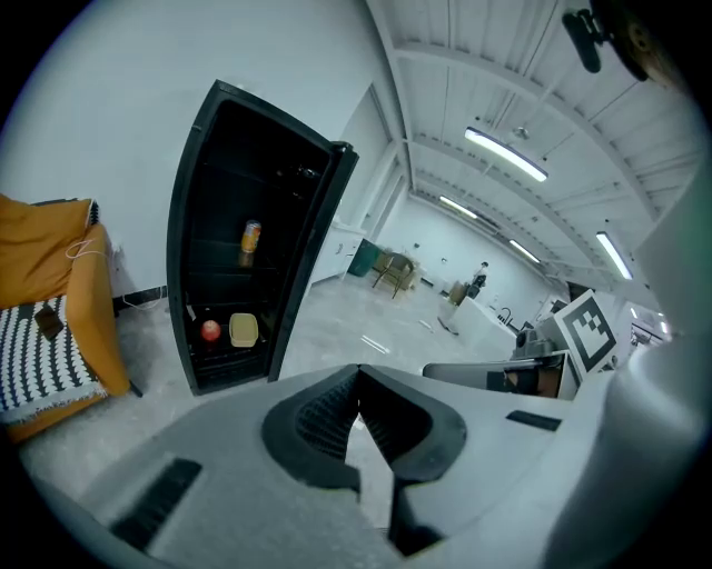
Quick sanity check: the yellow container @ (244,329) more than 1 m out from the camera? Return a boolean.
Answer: False
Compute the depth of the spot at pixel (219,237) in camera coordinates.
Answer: 0.536 m
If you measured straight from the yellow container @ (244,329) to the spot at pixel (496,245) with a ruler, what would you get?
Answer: 5.826 m
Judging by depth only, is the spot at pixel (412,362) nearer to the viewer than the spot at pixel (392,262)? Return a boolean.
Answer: True
